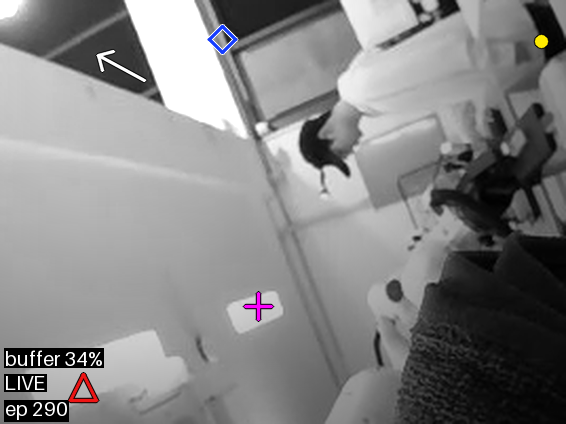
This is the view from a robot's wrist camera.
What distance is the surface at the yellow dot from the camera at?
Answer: Roughly 249 centimeters.
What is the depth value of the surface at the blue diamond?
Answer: Roughly 707 centimeters.
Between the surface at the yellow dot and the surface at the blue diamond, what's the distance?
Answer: Roughly 490 centimeters.
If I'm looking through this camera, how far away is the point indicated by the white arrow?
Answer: Roughly 698 centimeters.
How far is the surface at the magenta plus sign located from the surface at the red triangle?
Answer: Roughly 240 centimeters.
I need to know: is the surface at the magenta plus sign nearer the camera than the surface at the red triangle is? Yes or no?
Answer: No.
